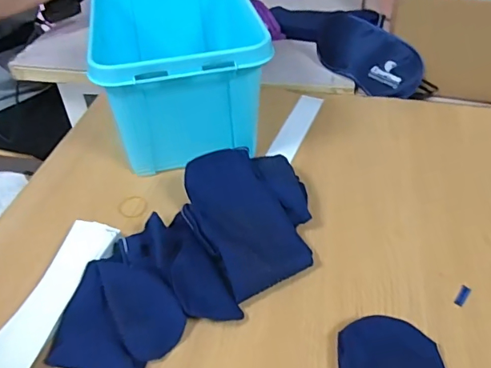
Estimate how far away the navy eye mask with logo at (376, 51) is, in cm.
69.5
